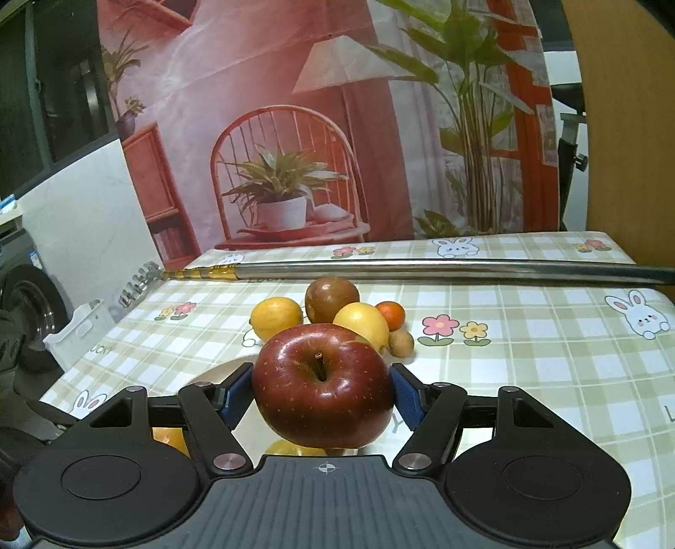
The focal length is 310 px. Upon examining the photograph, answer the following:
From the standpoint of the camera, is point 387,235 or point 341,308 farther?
point 387,235

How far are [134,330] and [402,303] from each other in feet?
1.474

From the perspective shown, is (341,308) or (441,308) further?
(441,308)

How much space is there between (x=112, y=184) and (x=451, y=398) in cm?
157.9

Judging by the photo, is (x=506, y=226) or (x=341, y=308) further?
(x=506, y=226)

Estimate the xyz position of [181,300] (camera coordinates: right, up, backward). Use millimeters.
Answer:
(-269, -9, -552)

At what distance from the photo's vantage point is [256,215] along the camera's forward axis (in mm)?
850

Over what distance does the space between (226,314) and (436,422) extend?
43.4 centimetres

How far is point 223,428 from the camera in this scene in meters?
0.071

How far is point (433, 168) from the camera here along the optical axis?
663 mm

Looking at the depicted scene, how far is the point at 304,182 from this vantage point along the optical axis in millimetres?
766

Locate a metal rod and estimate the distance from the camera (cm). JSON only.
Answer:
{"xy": [422, 267], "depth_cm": 41.4}

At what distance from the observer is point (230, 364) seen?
12.74 inches

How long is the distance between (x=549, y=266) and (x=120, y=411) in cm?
44.1

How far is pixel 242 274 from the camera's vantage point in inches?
21.86

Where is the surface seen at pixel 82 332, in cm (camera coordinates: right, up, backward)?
(-97.3, -14.8, -99.0)

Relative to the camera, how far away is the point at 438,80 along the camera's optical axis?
54.3 cm

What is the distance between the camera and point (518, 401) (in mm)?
80
